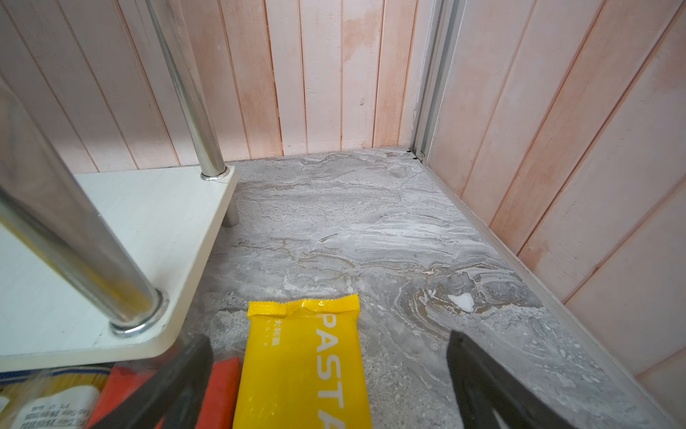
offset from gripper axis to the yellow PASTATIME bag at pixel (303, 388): Left 1.3 centimetres, down 7.4 centimetres.
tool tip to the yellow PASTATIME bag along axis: 2.6 centimetres.
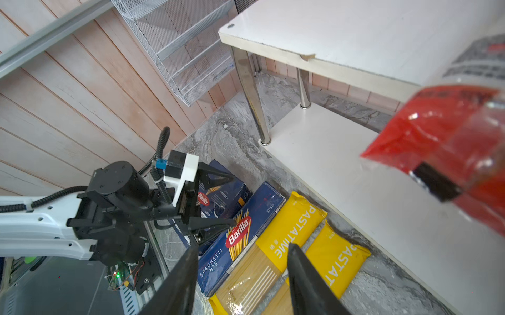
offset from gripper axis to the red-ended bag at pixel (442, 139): Right 8.9 centimetres, up 5.9 centimetres.
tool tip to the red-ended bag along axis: 0.8 centimetres.
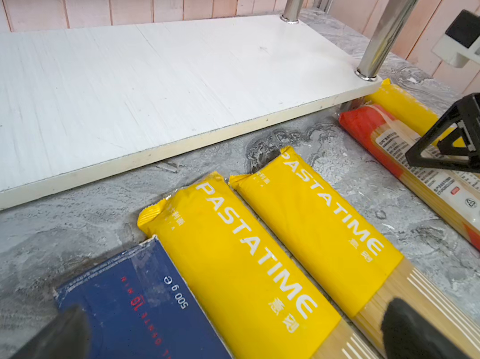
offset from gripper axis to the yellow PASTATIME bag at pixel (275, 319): Right 2.8 centimetres, down 10.0 centimetres.
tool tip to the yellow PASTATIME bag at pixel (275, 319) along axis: 6.9 centimetres.
